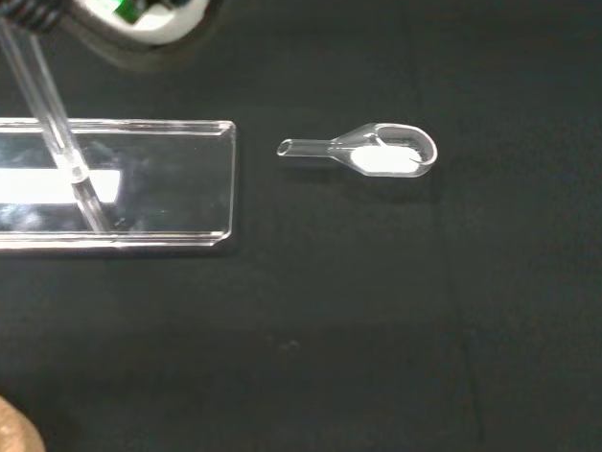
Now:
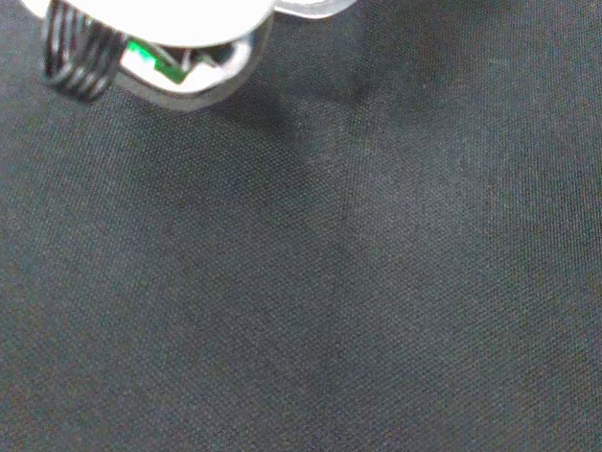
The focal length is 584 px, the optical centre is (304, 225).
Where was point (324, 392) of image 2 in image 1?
[455, 286]
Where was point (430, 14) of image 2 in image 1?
[455, 164]
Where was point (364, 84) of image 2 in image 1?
[440, 193]
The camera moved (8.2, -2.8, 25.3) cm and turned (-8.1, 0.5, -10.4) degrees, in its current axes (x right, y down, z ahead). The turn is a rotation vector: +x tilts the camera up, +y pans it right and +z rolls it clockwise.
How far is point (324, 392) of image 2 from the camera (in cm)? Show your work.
In image 1: (455, 286)
Lens distortion: small
Without the rotation = (455, 286) rotated by (8.1, -0.5, 10.4) degrees = (443, 229)
Disparity in y = 229 − 392 = -163 px
Pixels from centre = 229 − 225 = 4 px
Depth = (focal length × move down − pixels from centre × move ahead) / disparity = (584 × (-2.8) − 4 × 25.3) / (-163) = (-1635.2 − 101.2) / (-163) = -1736.4 / (-163) = 10.7 cm
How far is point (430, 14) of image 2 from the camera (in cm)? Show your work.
In image 1: (455, 164)
Lens distortion: small
Without the rotation = (455, 164) rotated by (8.1, -0.5, 10.4) degrees = (469, 108)
Disparity in y = 108 − 14 = 94 px
Pixels from centre = 108 − 225 = -117 px
Depth = (focal length × move down − pixels from centre × move ahead) / disparity = (584 × (-2.8) − (-117) × 25.3) / 94 = (-1635.2 − (-2960.1)) / 94 = 1324.9 / 94 = 14.1 cm
